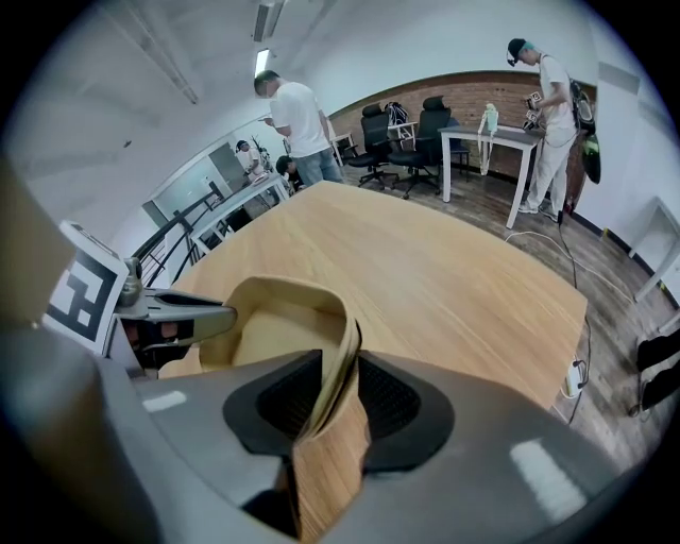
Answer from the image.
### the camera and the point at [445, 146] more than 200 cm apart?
nope

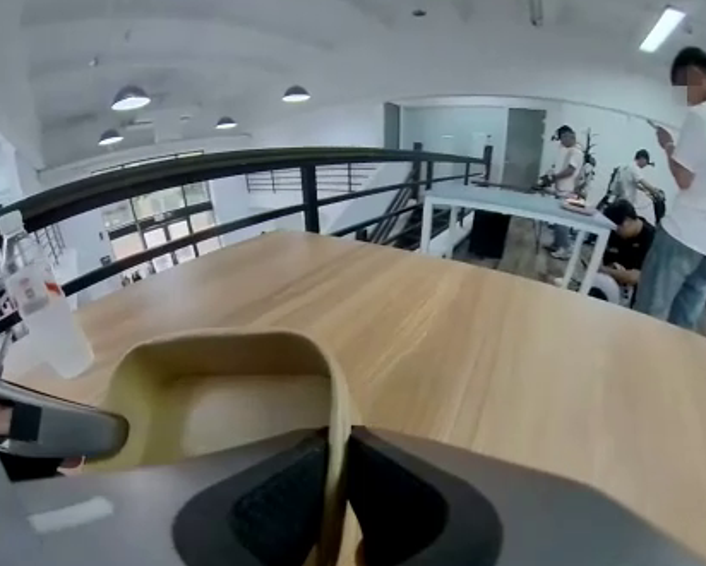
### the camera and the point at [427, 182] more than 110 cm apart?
yep

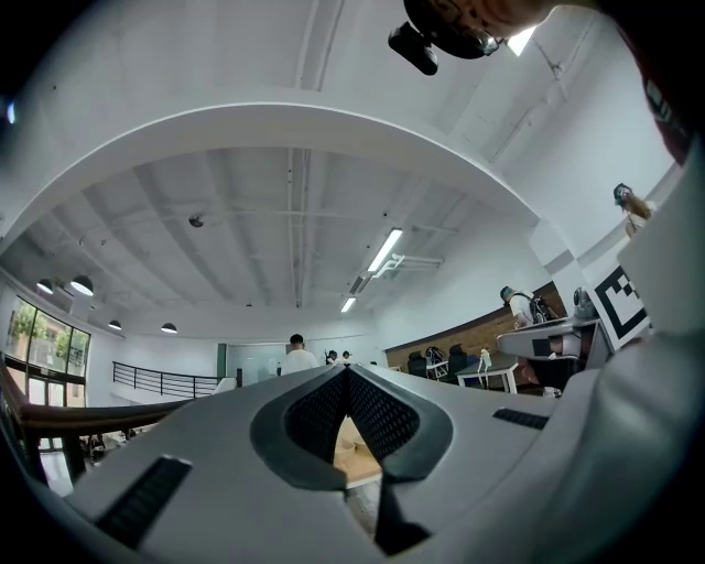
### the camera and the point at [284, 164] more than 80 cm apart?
yep

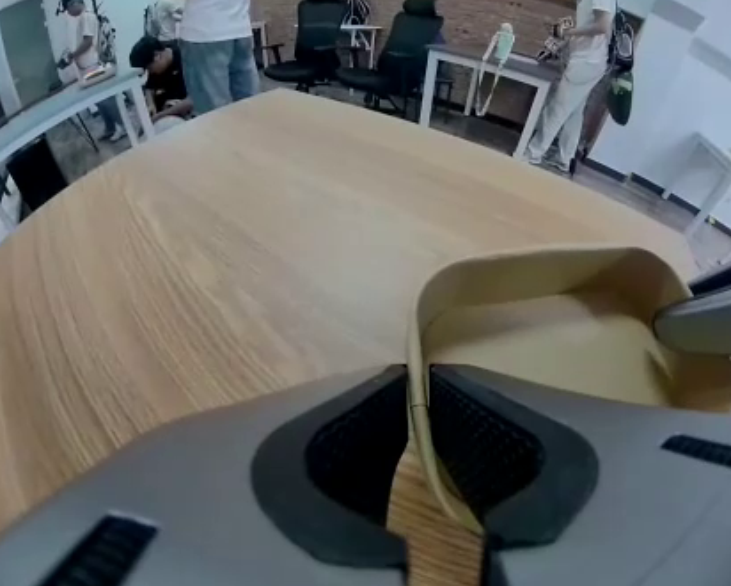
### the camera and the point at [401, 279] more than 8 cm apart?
yep

